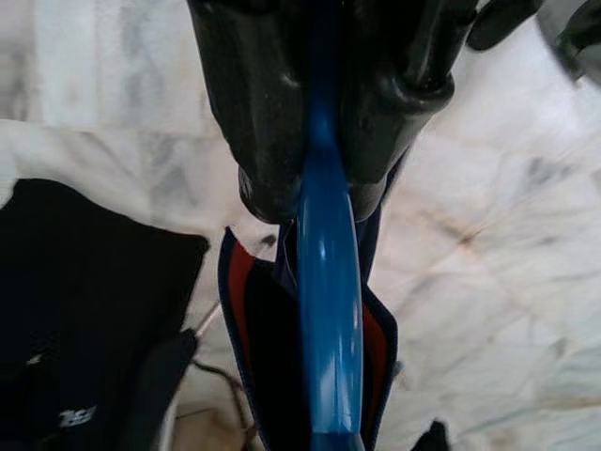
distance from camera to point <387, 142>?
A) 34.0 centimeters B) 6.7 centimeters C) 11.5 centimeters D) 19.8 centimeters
B) 6.7 centimeters

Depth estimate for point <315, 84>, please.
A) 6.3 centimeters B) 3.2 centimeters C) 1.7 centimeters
A) 6.3 centimeters

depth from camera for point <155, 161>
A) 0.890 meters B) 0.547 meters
A) 0.890 meters

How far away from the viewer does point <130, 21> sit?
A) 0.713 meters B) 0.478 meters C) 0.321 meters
A) 0.713 meters

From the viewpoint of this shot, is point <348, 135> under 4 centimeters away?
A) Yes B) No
B) No

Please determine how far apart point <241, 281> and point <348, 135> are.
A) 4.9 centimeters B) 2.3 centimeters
A) 4.9 centimeters

